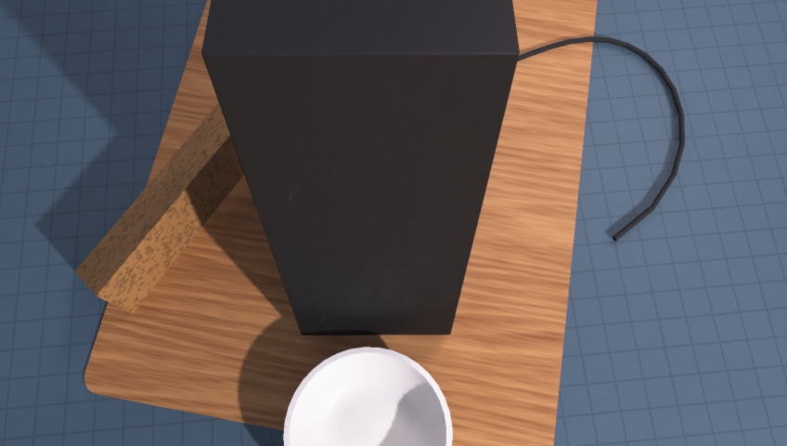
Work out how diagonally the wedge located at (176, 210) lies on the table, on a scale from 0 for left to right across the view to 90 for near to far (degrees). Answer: 56
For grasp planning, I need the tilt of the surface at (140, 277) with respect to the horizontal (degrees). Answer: 90
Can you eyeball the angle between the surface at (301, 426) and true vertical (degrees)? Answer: 31
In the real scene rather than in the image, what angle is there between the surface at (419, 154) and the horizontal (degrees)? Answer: 79
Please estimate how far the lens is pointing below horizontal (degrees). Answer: 72
